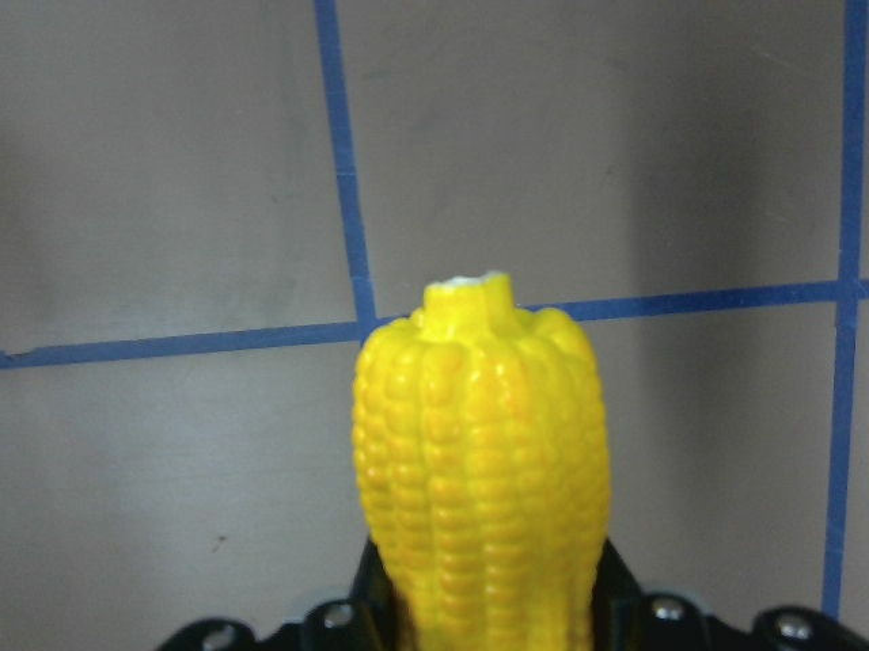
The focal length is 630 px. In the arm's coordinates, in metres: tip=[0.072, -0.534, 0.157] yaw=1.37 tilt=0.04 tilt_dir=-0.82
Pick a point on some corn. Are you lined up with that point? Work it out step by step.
Corn: pixel (481, 457)
Spot straight below the gripper: (471, 395)
Offset right in the image ≈ -0.002 m
Offset up in the image ≈ 0.044 m, ignoring height (the point only appears below the landing spot because of the viewpoint)
Image right, in the arm's axes = (cos(yaw), sin(yaw)) = (cos(1.37), sin(1.37)) = (0.199, 0.980)
Image up, in the arm's axes = (-sin(yaw), cos(yaw)) = (-0.980, 0.199)
Move = offset right × image right + offset up × image up = -0.002 × (0.199, 0.980) + 0.044 × (-0.980, 0.199) = (-0.044, 0.007) m
Target = tip + move = (0.072, -0.534) + (-0.044, 0.007) = (0.028, -0.527) m
Distance to move = √((-0.044)² + 0.007²) = 0.045 m
Lined up (within 0.02 m)? 0.045 ≥ 0.02, so no
